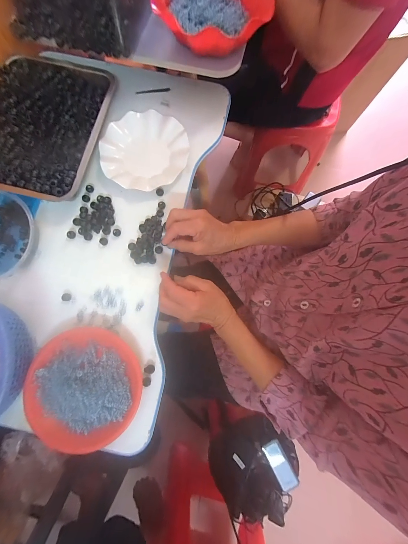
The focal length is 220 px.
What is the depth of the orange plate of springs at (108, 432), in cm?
38.4
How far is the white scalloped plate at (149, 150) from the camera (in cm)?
47.2
